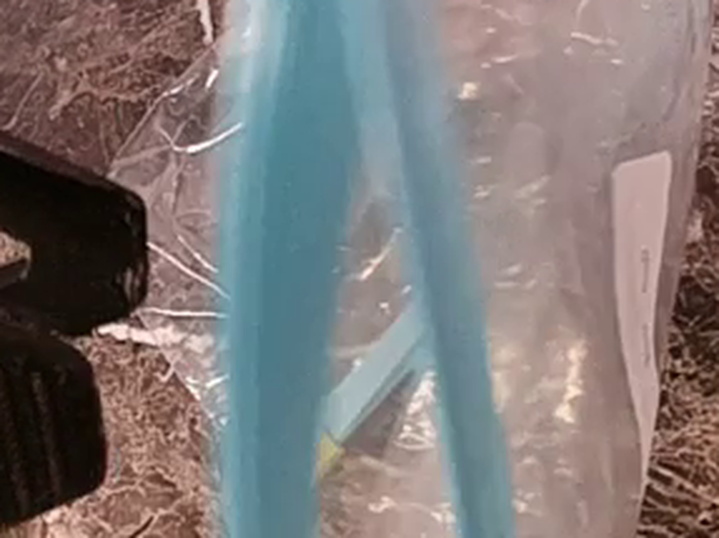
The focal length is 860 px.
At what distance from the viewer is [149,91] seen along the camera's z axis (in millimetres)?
356

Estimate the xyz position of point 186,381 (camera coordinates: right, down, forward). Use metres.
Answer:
(-0.060, 0.038, 0.291)

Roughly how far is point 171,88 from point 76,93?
6.5 cm

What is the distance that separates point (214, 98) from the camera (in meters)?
0.33

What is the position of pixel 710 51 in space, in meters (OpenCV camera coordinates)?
(0.103, -0.068, 0.238)

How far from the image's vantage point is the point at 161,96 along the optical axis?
351 millimetres

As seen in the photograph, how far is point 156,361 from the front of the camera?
301 millimetres

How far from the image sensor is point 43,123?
0.39 m

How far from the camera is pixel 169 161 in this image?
1.094 ft

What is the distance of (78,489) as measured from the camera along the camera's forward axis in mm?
75

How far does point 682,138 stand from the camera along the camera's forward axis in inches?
8.90

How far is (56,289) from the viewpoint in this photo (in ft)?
0.34

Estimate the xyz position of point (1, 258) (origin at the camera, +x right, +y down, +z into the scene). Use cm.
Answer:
(-16.4, -0.7, 37.2)
